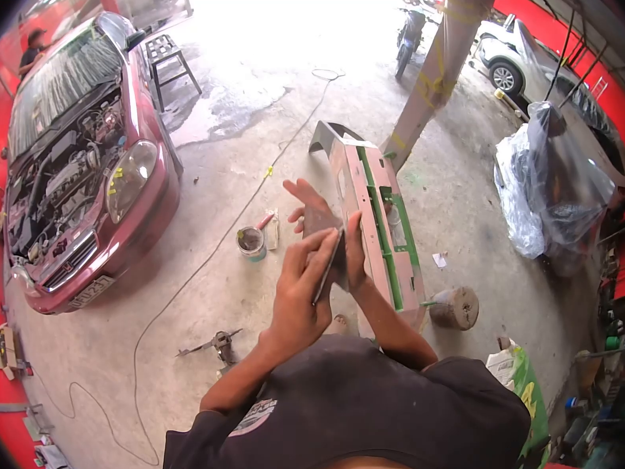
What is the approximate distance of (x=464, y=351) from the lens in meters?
1.427

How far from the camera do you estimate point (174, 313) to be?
4.674 feet

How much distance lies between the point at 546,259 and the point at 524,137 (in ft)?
6.010

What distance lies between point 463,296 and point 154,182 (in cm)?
198.5

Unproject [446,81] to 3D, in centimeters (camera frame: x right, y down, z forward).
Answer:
(52.3, -60.7, 71.5)

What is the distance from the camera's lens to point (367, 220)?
0.993m

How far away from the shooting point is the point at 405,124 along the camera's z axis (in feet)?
3.335

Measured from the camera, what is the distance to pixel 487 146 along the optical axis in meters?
2.761

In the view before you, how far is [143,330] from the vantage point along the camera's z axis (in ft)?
4.381

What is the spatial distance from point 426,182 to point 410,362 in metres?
2.052

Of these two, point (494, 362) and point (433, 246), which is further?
point (433, 246)

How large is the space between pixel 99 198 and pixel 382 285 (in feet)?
4.659

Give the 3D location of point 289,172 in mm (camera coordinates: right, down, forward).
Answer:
(-184, -489, 1879)

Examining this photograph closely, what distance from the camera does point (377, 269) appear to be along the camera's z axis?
0.910 m

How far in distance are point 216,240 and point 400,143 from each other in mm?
1349

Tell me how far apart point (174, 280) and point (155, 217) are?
546mm

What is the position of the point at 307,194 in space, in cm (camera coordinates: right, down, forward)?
(-0.7, -5.7, 34.4)

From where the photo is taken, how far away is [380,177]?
1100 mm

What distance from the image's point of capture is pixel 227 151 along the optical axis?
6.253 feet
